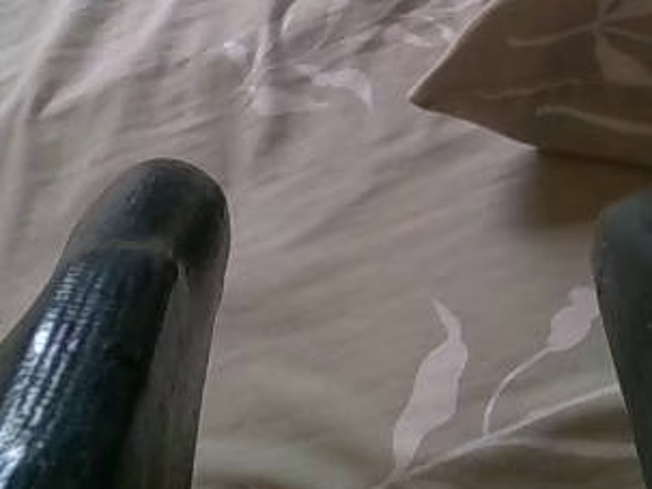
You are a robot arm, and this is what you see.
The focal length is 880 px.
Range to point (414, 274)? 15in
Point (190, 229): more than 8in from the lens or not? No
Please give distance of point (285, 278) from point (5, 225). 6in
Check: point (224, 24) nearer than 10in to camera? No
Based on this photo, what's the distance between point (414, 274) and point (190, 229)? 12in
Depth of point (282, 188) from the viewer? 17in
What's the distance from my viewpoint to point (465, 151)? 16in
